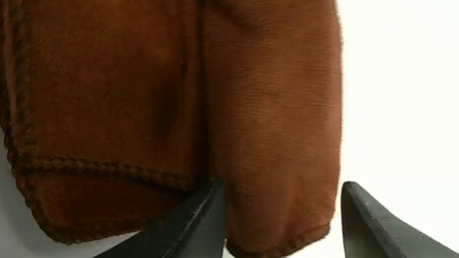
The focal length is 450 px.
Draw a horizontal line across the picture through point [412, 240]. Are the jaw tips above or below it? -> above
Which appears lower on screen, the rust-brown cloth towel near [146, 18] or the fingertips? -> the fingertips
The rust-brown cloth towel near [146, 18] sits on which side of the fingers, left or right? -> left
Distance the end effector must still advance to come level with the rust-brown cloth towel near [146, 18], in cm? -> approximately 4.9 cm
